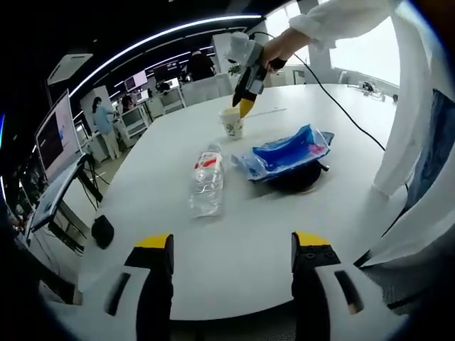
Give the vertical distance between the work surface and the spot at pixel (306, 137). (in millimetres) about 61mm
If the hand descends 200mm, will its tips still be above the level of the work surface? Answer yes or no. no
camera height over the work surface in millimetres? about 200mm
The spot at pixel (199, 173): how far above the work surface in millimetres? about 50mm
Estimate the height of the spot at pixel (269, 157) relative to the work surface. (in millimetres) about 47mm
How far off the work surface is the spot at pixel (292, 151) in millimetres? about 46mm
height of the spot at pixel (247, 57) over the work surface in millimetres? about 221mm
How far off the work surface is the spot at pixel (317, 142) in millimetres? about 56mm
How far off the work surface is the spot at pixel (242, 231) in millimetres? about 0mm
